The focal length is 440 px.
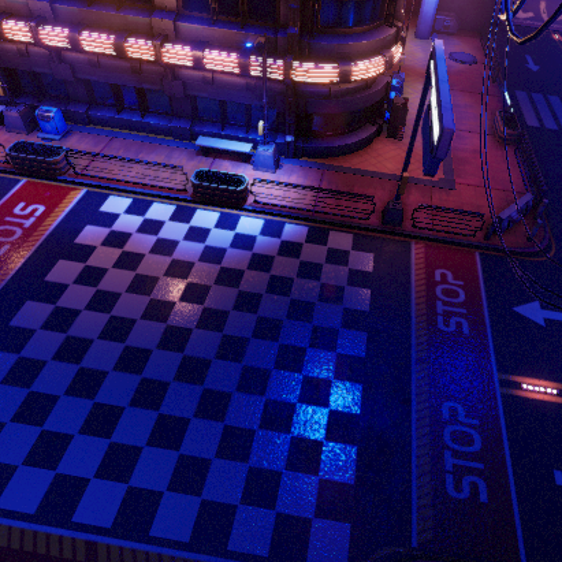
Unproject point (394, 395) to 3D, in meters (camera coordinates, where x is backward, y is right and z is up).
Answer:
(-12.98, 3.42, -3.34)

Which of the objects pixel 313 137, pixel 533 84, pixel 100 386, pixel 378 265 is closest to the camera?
pixel 100 386

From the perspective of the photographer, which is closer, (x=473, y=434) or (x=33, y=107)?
(x=473, y=434)

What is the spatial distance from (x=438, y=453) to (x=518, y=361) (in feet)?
14.2

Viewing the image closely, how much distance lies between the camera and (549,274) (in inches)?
630

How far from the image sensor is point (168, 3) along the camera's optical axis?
16.8 meters

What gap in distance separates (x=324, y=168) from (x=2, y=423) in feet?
47.9

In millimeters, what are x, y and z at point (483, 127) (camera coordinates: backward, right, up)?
(-22591, 11320, 8554)

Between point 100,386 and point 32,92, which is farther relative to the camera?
point 32,92

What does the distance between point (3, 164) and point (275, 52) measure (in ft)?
40.6

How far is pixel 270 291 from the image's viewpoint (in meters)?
15.4

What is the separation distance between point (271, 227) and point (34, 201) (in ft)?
30.8

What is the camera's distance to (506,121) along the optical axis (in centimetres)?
2156

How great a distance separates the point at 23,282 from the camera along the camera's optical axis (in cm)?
1570

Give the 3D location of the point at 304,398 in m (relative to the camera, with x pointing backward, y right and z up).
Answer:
(-12.97, 0.76, -3.33)

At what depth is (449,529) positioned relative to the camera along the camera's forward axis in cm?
1080

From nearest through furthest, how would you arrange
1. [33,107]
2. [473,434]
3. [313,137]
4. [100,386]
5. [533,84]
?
[473,434] → [100,386] → [313,137] → [33,107] → [533,84]

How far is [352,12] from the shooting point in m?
16.1

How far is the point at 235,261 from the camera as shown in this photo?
1633 cm

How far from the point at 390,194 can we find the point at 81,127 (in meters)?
14.9

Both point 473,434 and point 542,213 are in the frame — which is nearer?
point 473,434

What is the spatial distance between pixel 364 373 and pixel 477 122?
17.4m

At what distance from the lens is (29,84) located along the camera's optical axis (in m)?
21.5
